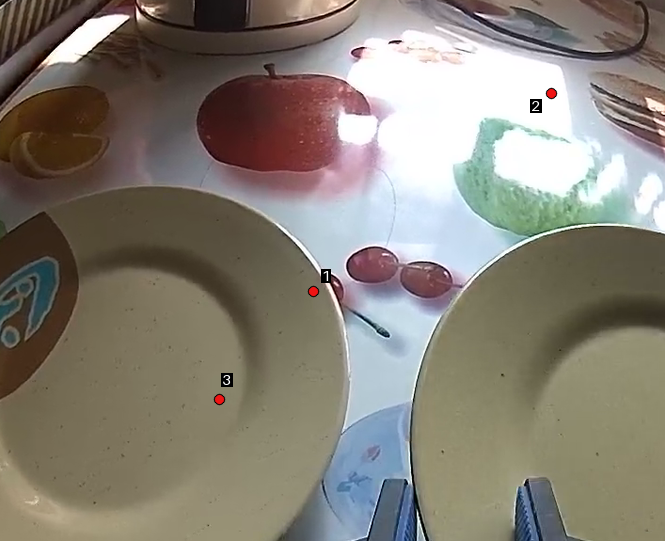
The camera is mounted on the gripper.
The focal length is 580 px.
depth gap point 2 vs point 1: 0.12m
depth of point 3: 0.17m
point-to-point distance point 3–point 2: 0.25m
